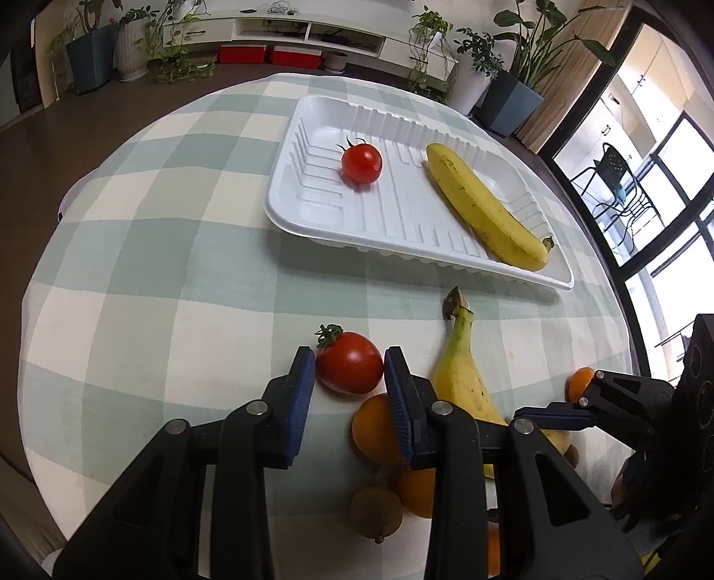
**Question:** For this image, determine the depth of the banana at pixel <487, 210>. Use centimetres. Digits only.
**Answer:** 21.4

**Question:** What's the distance from my viewpoint to the small tomato at pixel <361, 161>? Use centimetres. Digits only.
**Answer:** 20.7

**Question:** Which of these two is further from the camera: the spot at pixel <468, 181>, the spot at pixel <246, 440>?
**Answer:** spot at pixel <468, 181>

**Question:** dist the small tomato at pixel <361, 161> to the banana at pixel <487, 210>? Use centimetres. Digits only.
**Answer:** 11.7

**Question:** Give the depth of the spot at pixel <255, 97> relative to the camera. Use centimetres. Digits only.
**Answer:** 27.1

**Question:** Distance of the spot at pixel <468, 181> relative to the spot at pixel <536, 133>? Use centimetres. Digits only.
**Answer:** 270.4

**Question:** Less than 200 cm between the lens and the spot at pixel <159, 103>?
**Answer:** Yes.

**Question:** Tell me by how much the spot at pixel <536, 133> is farther from the camera than the spot at pixel <238, 373>. Use centimetres. Digits only.
**Answer:** 172.8

